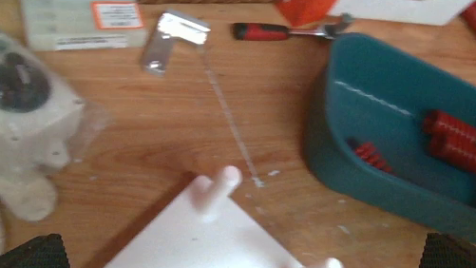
Prompt: Sideways distance, fingertips to the large red spring at (439, 122)?
Response: 214 millimeters right, roughly.

Prompt: If I'm looking through this camera, how far away is the large red spring at (439, 122)?
Response: Roughly 402 millimeters from the viewpoint.

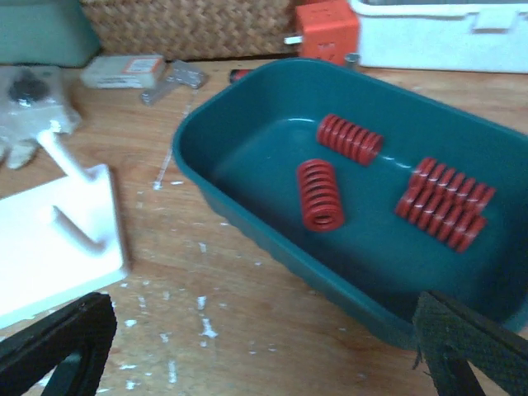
Prompt: Sideways distance, fingertips to the white base plate at (46, 272)?
Response: 164 millimeters left, roughly.

Prompt: If I'm looking through this camera, how far away is the small white box at (127, 70)?
Response: Roughly 399 millimeters from the viewpoint.

